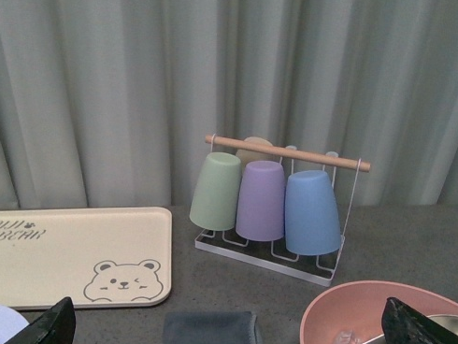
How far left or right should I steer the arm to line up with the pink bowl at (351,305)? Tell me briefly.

About 17.4 centimeters to the right.

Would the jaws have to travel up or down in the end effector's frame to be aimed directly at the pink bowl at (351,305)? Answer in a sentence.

It's down in the gripper's frame.

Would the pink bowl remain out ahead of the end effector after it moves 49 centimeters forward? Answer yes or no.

no

